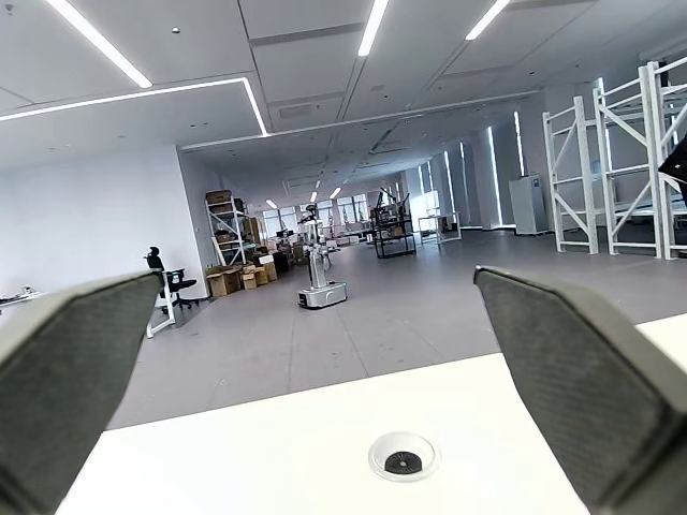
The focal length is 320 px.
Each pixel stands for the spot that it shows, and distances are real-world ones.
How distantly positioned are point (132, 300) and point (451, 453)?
276mm

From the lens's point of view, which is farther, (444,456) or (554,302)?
(444,456)

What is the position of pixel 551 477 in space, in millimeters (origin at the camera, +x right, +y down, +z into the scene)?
(149, 146, 227)

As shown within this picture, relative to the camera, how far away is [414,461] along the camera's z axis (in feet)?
0.864

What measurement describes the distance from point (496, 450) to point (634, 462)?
25.4 cm

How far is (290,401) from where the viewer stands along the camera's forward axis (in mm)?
389

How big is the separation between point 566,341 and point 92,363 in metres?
0.090

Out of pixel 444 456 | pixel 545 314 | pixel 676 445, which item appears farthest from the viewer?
pixel 444 456

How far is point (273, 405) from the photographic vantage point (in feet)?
1.275

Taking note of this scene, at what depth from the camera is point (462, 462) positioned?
0.836ft

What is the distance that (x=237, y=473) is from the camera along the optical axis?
28.5cm

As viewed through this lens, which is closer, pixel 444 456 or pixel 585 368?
pixel 585 368

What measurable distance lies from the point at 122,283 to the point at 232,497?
0.853 ft

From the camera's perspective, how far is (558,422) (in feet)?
0.219

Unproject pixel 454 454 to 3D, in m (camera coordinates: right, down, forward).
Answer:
(0.094, 0.151, 0.265)

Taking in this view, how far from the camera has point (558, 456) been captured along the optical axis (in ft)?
0.222

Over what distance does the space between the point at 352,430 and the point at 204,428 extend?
169 millimetres

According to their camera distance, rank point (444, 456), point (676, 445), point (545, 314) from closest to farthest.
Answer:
point (676, 445) < point (545, 314) < point (444, 456)

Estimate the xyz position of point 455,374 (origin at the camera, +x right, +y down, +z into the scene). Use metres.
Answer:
(0.140, 0.127, 0.389)

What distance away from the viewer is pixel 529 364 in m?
0.074

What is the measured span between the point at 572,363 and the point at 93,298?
0.092 m

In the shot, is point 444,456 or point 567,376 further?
point 444,456

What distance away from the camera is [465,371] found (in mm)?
391
